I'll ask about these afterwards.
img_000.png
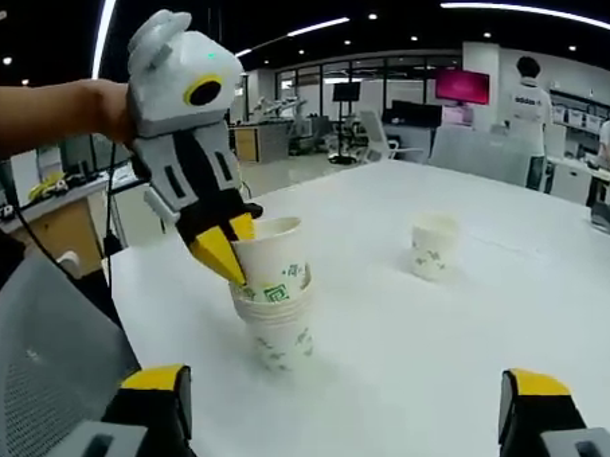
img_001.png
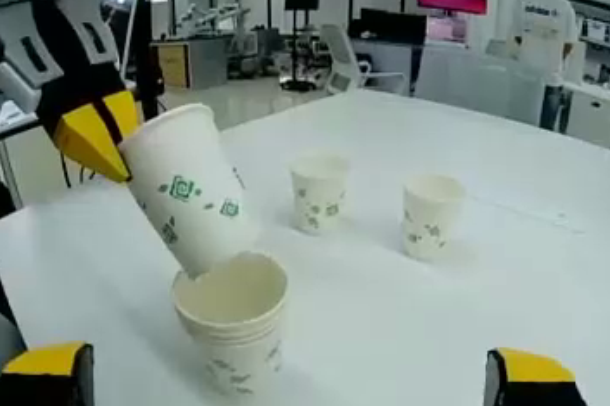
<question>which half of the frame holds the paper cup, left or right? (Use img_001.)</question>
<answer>left</answer>
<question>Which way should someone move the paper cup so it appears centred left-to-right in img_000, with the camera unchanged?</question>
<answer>left</answer>
